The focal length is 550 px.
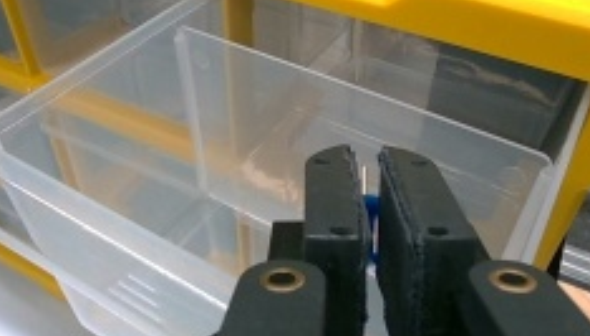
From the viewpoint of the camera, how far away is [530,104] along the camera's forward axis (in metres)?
0.16

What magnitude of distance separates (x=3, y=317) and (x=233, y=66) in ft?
1.17

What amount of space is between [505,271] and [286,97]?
10.1 cm

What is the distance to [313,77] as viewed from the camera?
15.0cm

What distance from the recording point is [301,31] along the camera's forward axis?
0.19 meters

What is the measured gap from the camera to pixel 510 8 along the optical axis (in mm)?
135

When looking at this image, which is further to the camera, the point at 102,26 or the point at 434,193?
the point at 102,26

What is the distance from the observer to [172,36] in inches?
6.62

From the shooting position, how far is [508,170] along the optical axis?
0.12 metres

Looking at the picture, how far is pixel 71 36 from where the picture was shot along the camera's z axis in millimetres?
251

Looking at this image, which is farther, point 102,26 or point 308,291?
point 102,26

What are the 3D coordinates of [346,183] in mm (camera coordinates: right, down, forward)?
(9, 3, 94)

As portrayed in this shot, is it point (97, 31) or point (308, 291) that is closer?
point (308, 291)

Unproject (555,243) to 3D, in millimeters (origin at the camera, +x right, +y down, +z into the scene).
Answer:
(84, 24, 172)

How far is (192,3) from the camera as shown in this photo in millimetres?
173

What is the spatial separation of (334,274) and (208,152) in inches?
4.94

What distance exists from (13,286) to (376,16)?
402 mm
